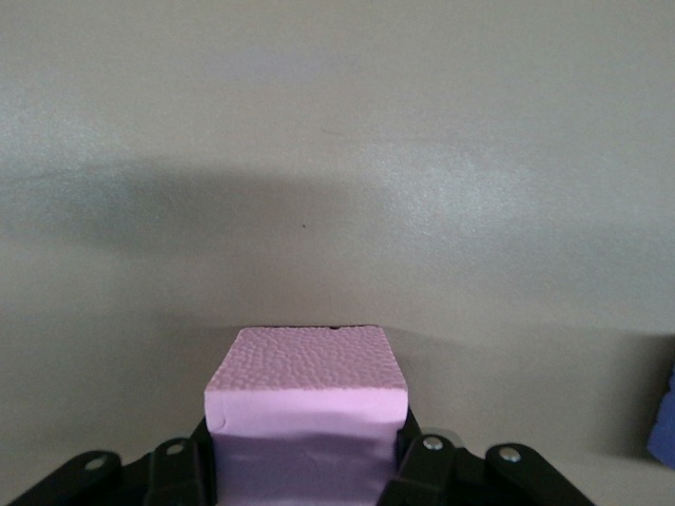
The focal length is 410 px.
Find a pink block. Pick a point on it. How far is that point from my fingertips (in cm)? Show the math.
Where the fingertips would meet: pixel (313, 403), depth ≈ 16.4 cm
Pink block: pixel (306, 405), depth ≈ 12.1 cm
Ahead = object depth − fingertip depth = 12.1 − 16.4 = -4.3 cm
Right of the fingertips ≈ 0.1 cm
Down from the fingertips ≈ -1.5 cm
Distance = √(ahead² + right² + down²) = √((-4.3)² + 0.1² + (-1.5)²) = 4.6 cm
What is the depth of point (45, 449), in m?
0.179
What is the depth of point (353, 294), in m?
0.176
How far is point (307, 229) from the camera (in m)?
0.172
